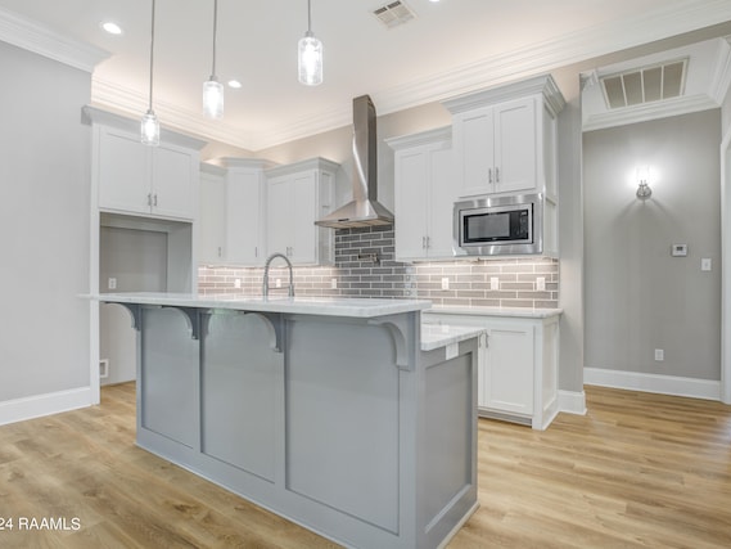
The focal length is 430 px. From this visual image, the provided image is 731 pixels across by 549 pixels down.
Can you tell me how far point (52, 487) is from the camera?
238 centimetres

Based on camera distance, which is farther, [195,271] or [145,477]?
[195,271]

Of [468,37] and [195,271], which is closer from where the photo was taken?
[468,37]

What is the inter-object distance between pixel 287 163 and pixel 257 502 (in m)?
4.37

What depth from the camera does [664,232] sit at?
4237 millimetres

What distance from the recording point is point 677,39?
319 cm

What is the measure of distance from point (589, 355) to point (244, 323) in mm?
3979

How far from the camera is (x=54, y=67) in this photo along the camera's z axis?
378 cm

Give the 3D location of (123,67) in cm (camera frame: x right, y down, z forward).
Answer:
(-238, -204, 427)

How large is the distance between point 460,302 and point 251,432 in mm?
2584

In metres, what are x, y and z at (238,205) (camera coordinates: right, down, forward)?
(-1.63, -0.89, 5.51)

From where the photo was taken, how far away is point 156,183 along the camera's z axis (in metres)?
4.41

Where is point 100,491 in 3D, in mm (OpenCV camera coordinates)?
(-1422, 1168, 2334)

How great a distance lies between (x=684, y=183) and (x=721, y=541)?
3.55 m

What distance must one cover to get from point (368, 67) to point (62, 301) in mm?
3536

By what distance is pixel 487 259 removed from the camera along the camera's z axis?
13.2ft

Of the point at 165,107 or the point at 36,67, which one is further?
the point at 165,107

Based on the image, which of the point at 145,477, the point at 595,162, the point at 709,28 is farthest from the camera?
the point at 595,162

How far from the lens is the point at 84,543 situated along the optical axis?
1.89 m

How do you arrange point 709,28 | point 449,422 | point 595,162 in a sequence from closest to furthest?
point 449,422
point 709,28
point 595,162

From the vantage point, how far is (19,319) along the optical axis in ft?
11.7

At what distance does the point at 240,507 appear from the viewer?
216 cm

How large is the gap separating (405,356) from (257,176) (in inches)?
177
